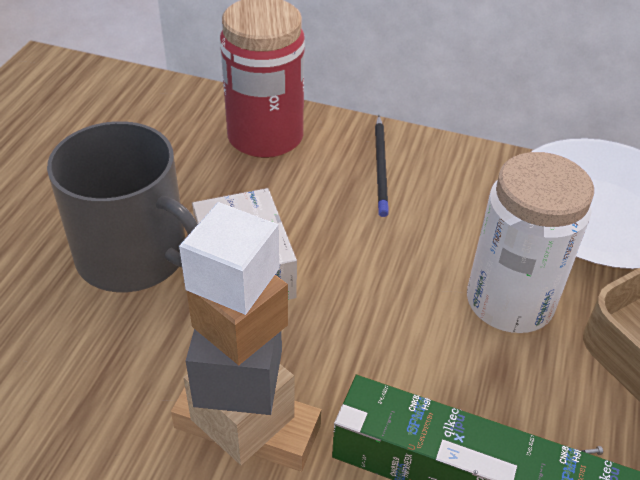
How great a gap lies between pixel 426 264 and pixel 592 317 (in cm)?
13.6

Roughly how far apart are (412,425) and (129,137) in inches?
12.28

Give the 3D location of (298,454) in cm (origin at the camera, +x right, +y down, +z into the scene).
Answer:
(-1.4, 13.6, 49.9)

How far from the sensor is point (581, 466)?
1.549ft

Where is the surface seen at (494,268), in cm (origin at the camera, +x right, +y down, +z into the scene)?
(12.4, 2.0, 55.8)

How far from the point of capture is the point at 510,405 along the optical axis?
553mm

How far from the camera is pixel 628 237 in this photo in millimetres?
667

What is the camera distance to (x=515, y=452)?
47.8 cm

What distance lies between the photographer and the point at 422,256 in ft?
2.136

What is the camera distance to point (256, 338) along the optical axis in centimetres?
42.9

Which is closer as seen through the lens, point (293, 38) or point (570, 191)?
point (570, 191)

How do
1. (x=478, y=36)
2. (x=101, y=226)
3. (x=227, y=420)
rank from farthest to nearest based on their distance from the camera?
(x=478, y=36) → (x=101, y=226) → (x=227, y=420)

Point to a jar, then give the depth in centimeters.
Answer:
(529, 240), 52.2 centimeters

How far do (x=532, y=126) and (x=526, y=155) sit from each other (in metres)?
0.576

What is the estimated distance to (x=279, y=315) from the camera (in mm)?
436

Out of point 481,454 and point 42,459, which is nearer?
point 481,454

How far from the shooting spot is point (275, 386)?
0.475m

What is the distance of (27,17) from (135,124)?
1.865 metres
